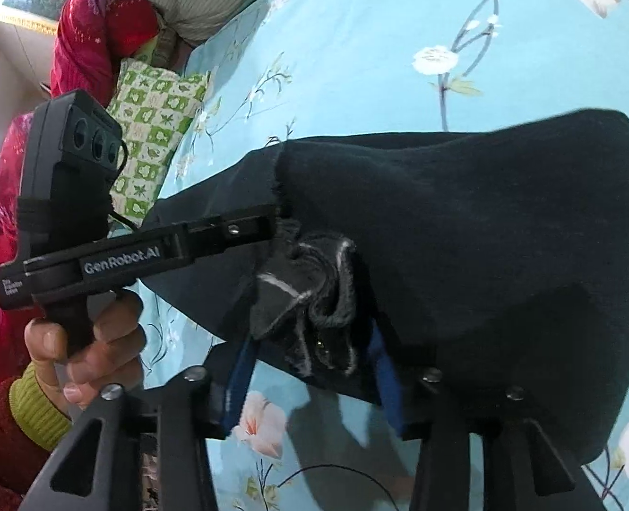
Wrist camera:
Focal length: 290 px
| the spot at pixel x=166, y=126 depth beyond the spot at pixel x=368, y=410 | 30.4 cm |
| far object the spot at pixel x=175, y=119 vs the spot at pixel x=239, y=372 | the spot at pixel x=175, y=119 |
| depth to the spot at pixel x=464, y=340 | 9.9 cm |
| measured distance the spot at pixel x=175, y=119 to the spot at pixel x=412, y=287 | 50.6 cm |
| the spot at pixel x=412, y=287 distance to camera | 11.5 cm |
